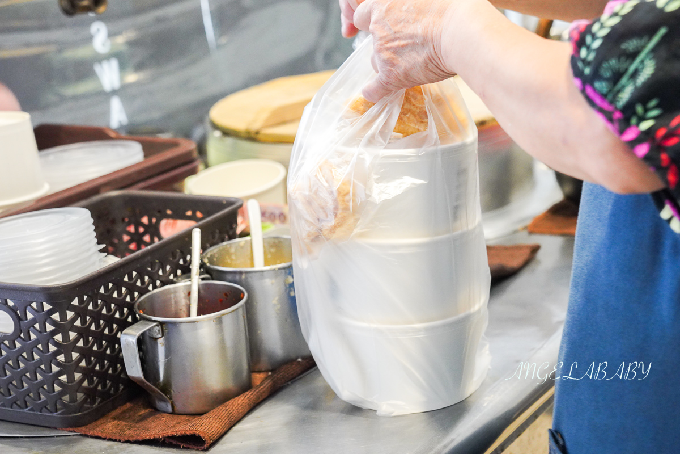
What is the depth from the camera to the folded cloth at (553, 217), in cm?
139.0
